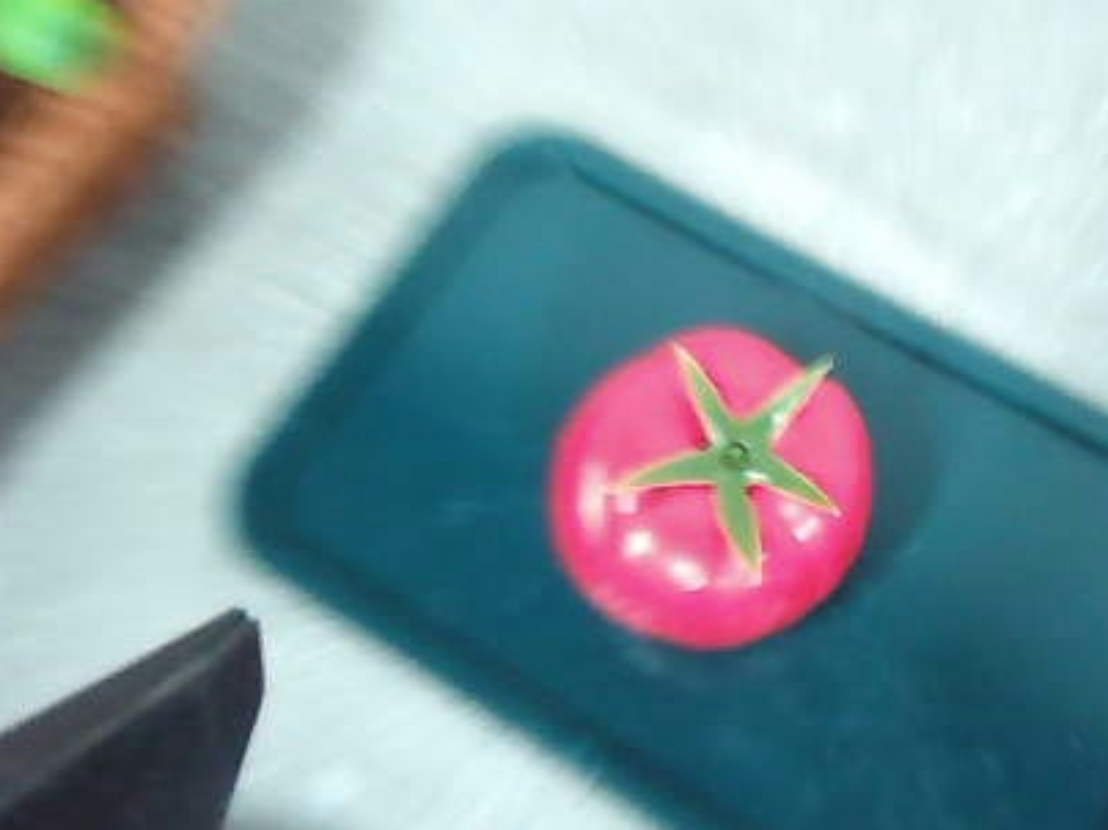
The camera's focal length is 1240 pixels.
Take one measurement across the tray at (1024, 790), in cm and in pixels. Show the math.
Physical size ≈ 16.3 cm
Edge pixels: (631, 800), (890, 300)
Size in the image = √((890 - 631)² + (800 - 300)²) = 563 px
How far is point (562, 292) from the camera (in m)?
0.39
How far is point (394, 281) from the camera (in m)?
0.39
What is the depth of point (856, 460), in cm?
30.1
